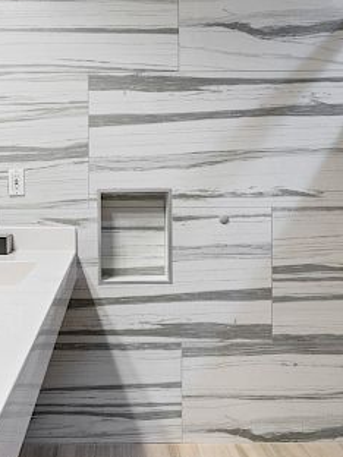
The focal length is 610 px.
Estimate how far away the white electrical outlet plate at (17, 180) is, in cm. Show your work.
Edge pixels: (16, 167), (16, 196)
Actual span ≈ 12.4 cm
Apparent span = 196 - 167 = 29 px
Distance from the camera = focal length × actual span / apparent span = 610 × 12.4 / 29 = 260.8 cm
